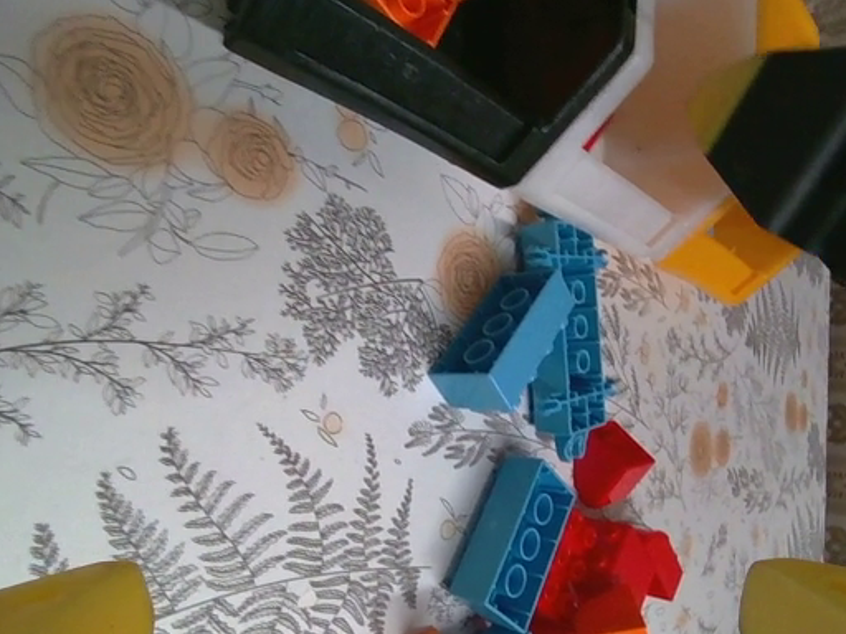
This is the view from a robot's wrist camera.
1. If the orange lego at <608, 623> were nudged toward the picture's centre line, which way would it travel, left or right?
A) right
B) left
B)
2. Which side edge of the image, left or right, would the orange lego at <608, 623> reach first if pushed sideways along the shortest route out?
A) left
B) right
B)
